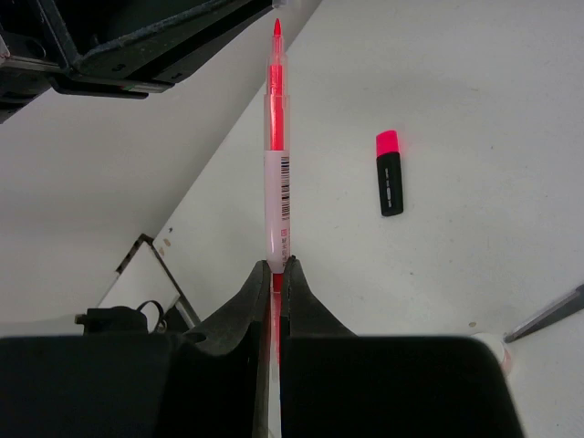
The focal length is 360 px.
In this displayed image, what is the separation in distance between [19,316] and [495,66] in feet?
2.712

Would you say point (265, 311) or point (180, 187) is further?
point (180, 187)

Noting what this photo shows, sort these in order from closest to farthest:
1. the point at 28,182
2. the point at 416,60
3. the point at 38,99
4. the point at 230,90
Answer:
the point at 416,60 < the point at 38,99 < the point at 28,182 < the point at 230,90

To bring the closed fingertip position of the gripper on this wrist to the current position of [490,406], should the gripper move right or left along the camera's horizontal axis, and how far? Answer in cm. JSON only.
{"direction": "right", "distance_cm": 2.1}

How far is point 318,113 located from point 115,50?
439 mm

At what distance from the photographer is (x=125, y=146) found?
623 mm

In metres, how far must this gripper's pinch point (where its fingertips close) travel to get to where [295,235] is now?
0.312

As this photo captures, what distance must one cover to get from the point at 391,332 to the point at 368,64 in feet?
1.232

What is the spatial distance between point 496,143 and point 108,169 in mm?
588

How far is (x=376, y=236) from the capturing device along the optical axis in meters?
0.387

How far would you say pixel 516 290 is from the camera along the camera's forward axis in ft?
0.938

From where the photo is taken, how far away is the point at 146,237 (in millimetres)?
707

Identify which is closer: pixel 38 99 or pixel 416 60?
pixel 416 60

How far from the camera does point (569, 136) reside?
0.309m

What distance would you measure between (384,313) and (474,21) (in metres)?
0.362

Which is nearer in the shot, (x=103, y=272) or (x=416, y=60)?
(x=416, y=60)

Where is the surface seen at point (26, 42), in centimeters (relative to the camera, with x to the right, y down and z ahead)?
(-8.8, -5.9, 11.8)

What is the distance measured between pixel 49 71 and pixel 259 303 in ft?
0.374

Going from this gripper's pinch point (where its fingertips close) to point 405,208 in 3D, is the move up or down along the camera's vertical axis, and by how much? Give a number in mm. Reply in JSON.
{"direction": "up", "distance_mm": 33}

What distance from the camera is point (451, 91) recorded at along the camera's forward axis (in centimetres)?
40.5

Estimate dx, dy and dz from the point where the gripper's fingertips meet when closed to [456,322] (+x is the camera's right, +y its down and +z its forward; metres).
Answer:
(0.143, 0.066, 0.154)

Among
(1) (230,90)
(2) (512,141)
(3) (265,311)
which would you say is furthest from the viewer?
(1) (230,90)

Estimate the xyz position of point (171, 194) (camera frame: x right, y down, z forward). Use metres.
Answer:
(-0.240, -0.052, 0.706)

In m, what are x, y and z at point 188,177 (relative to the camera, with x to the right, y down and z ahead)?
(-0.207, -0.087, 0.711)

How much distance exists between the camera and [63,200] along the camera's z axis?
1.976 feet

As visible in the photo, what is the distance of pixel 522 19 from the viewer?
0.387 m

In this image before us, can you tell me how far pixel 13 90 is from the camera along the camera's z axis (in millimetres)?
164
